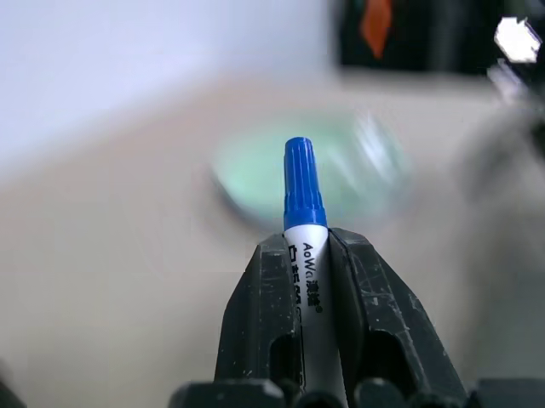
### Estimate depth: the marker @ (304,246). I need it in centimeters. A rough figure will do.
The marker @ (304,246) sits about 9 cm away.

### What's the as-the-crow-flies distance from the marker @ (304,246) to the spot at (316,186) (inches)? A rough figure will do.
I get 1 in.

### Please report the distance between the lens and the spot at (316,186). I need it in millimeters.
Estimated at 113 mm.

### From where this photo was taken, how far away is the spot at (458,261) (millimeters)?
It's 271 mm away.

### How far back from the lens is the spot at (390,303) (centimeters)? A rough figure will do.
It's about 6 cm away.

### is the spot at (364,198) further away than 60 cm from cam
No

